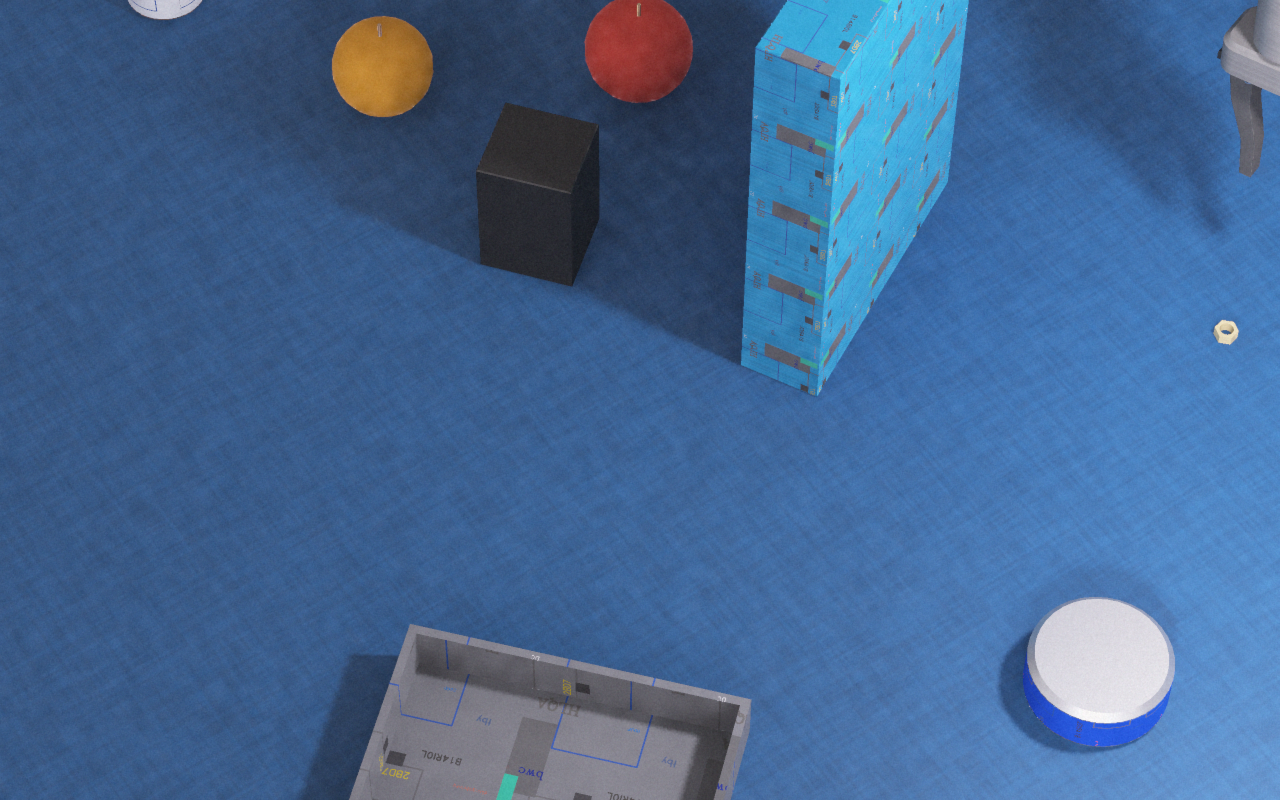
Depth estimate for the nut near column 1228, row 327, please. Give it in feet.
7.3 feet.
what depth is the can near column 1098, row 671 at
Give it in feet.
6.7 feet.
Depth estimate for the box near column 538, row 194, please. Give it in feet.
7.2 feet.
Where along the depth axis is the spot at pixel column 330, row 587, counting from the camera? Give it in feet.
7.0 feet.
What distance separates the spot at pixel column 898, row 223 from the camera? Give it in feet.
7.3 feet.
Give the depth of the spot at pixel column 549, row 211 relative to the camera. Give it in feet.
7.2 feet.
depth from camera for the spot at pixel column 229, row 445
Give it in feet.
7.2 feet.
For this image, determine the depth of the spot at pixel column 1279, row 83. Give it in feet.
6.8 feet.
